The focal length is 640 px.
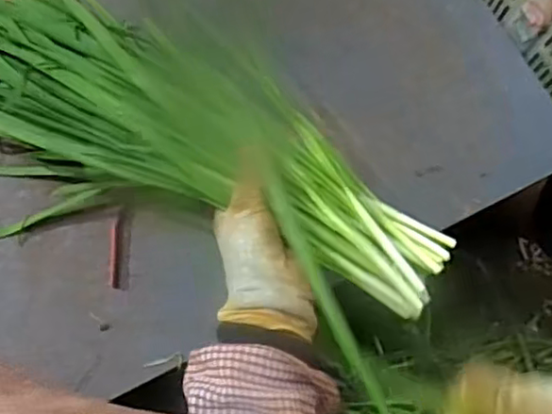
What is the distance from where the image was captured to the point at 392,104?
2.075ft

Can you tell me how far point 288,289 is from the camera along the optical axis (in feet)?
1.451

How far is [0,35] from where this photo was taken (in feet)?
1.850

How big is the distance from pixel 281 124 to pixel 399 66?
203 millimetres

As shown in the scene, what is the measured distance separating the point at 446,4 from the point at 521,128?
0.457 feet

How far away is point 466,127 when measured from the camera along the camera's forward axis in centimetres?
62.6

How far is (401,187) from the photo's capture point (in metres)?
0.610

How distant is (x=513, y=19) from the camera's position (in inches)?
30.15

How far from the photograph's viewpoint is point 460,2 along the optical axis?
648 millimetres

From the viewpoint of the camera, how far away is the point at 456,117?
62.9cm

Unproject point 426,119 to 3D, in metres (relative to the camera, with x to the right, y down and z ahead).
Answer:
(0.137, -0.081, 0.629)

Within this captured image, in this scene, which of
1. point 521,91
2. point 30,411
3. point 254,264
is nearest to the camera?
point 30,411

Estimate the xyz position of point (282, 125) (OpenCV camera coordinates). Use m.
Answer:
(0.004, -0.060, 0.486)

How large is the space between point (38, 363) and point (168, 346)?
0.112m

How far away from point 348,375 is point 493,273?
0.972 ft

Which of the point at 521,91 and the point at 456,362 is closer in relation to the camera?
the point at 521,91

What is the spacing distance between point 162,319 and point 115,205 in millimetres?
110

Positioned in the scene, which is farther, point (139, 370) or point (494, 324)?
point (494, 324)

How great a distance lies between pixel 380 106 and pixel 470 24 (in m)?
0.112

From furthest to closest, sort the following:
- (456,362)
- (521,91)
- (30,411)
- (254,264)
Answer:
(456,362) → (521,91) → (254,264) → (30,411)

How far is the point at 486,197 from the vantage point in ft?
1.985

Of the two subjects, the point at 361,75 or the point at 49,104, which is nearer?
the point at 49,104

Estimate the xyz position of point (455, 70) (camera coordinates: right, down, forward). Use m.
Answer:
(0.165, -0.127, 0.635)
